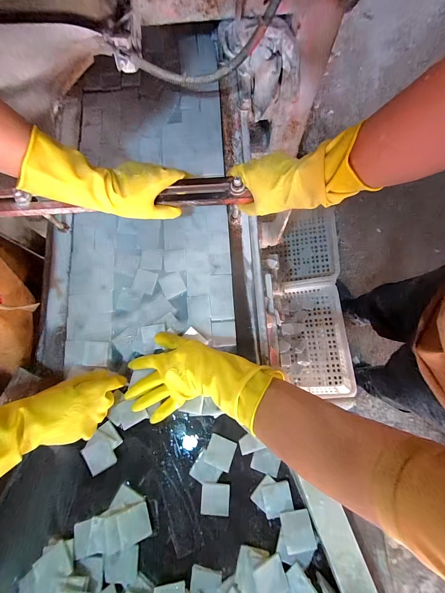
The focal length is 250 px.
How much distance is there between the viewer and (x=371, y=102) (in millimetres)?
1534

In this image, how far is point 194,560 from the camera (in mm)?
410

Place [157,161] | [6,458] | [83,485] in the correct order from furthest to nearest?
[157,161], [83,485], [6,458]

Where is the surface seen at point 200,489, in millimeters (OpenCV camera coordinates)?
(-39, 345, 439)

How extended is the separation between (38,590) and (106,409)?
260 millimetres

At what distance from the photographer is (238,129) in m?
0.614

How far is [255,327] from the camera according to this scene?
520 mm

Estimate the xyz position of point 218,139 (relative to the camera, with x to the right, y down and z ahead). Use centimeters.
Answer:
(-1.0, -39.0, 60.7)

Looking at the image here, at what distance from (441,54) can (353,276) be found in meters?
1.836

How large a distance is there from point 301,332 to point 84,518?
902mm

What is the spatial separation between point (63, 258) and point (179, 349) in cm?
33.7

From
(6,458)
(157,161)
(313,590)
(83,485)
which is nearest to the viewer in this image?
(6,458)

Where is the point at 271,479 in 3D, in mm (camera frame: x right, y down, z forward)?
(89, 330, 443)

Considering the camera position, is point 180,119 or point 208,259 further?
point 180,119

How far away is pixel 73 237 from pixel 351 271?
124.4 centimetres

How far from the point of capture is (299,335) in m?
1.071

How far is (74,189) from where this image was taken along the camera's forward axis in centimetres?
35.9

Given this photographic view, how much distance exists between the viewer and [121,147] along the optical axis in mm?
601

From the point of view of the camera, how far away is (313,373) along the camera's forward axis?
40.13 inches

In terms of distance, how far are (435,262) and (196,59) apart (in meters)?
1.320

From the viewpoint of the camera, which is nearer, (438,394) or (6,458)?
(6,458)

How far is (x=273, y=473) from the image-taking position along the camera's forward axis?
0.446 metres
